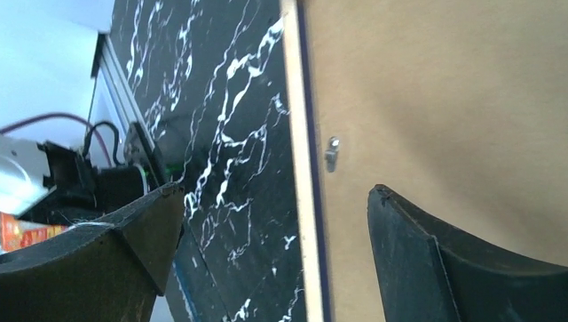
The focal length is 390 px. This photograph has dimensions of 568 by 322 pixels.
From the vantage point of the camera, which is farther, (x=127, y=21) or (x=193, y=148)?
(x=127, y=21)

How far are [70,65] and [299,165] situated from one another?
0.582m

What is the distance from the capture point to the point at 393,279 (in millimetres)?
113

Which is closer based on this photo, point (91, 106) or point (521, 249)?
point (521, 249)

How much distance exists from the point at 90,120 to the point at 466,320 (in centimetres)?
81.1

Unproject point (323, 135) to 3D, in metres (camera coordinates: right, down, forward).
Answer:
(0.026, -0.017, 0.251)

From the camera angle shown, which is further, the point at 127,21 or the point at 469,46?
the point at 127,21

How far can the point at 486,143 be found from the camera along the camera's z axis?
0.172m

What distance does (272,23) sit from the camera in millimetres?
300

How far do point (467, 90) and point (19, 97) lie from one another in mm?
731

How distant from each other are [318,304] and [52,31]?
60.2cm

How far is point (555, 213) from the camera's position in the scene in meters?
0.154

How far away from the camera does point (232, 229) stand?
1.195 ft

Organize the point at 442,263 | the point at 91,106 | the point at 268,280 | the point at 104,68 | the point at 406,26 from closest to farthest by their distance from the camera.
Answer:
the point at 442,263 < the point at 406,26 < the point at 268,280 < the point at 104,68 < the point at 91,106

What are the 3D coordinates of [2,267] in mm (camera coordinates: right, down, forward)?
(-49, 19, 69)

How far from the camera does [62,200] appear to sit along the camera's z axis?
41.3 cm

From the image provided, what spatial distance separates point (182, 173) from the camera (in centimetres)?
44.4

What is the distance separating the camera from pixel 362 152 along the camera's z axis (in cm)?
22.7

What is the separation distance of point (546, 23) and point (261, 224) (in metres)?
0.244

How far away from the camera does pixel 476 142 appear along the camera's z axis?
175 millimetres

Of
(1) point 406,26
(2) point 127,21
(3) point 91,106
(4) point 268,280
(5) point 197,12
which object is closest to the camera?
(1) point 406,26

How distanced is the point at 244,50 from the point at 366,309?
225mm

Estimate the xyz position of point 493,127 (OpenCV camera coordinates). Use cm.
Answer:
(9.4, -1.5, 16.9)
